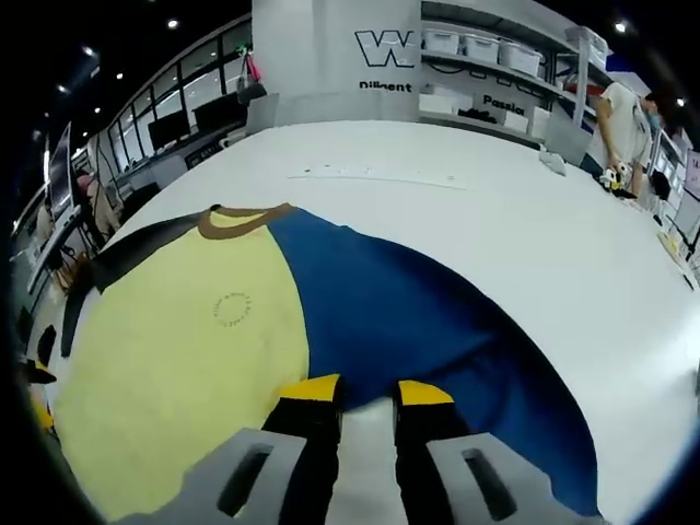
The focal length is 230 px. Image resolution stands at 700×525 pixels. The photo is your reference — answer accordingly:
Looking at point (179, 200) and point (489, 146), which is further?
point (489, 146)

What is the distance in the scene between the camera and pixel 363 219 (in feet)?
0.777

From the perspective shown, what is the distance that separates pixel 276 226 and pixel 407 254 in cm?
13.8

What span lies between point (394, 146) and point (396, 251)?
0.379 meters

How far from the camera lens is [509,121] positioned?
1388mm

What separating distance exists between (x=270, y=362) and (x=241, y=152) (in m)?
0.648

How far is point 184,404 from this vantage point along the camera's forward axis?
0.328 ft

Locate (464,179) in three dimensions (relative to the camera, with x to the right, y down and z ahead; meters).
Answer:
(0.159, -0.148, 0.319)

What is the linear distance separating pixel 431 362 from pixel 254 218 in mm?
233

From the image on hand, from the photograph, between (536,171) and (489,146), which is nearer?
(536,171)

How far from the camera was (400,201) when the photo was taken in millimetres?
263

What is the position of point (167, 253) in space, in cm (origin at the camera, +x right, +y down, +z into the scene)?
(-24.3, -2.6, 21.1)

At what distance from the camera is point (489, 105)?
1659 mm

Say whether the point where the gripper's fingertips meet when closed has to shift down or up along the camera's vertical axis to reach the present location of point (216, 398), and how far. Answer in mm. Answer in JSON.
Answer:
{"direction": "down", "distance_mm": 22}

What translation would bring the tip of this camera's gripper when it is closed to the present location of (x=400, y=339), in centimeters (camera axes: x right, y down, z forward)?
(1.1, -1.6, 0.5)

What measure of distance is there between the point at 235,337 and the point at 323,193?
213mm

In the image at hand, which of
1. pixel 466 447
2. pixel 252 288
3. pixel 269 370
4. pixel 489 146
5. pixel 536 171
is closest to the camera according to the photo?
pixel 466 447

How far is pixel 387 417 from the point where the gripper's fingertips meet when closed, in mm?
30

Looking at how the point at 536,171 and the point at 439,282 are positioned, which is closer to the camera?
the point at 439,282

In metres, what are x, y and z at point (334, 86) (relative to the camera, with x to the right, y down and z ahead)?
(-0.302, -1.947, 1.808)

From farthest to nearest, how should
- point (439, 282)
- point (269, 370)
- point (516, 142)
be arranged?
point (516, 142) > point (439, 282) > point (269, 370)

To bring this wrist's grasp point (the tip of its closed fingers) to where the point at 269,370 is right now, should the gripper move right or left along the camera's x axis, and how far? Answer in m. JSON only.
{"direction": "left", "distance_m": 0.068}

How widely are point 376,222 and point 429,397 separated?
181mm

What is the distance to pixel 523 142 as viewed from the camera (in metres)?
1.572

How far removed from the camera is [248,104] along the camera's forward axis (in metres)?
1.641

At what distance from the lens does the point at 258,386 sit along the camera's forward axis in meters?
0.115

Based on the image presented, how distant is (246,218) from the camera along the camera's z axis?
0.800 feet
